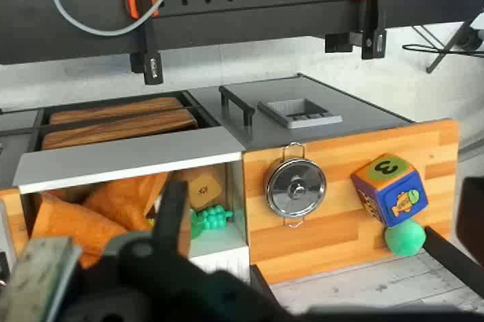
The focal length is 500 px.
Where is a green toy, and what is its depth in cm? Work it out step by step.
Pixel: (404, 235)
Edge pixels: (388, 247), (424, 231)
Span in the image = sqrt((424 - 388)^2 + (247 - 231)^2) = 39 px
True span ≈ 6.4 cm
Depth = focal length * true span / span in the image = 500 * 6.4 / 39 = 82.1 cm
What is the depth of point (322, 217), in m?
0.822
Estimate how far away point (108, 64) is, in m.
1.219
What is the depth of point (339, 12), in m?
0.595
